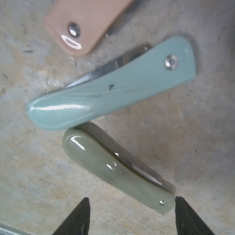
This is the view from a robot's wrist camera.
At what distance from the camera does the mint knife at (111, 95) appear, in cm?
~7.3 centimeters.
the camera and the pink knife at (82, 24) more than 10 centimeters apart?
No.
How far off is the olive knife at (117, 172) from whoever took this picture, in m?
~0.093 meters.
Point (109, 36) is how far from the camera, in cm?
~7.0 centimeters.
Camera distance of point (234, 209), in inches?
~4.0 inches.
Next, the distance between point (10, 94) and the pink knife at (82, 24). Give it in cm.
~6.4 centimeters.
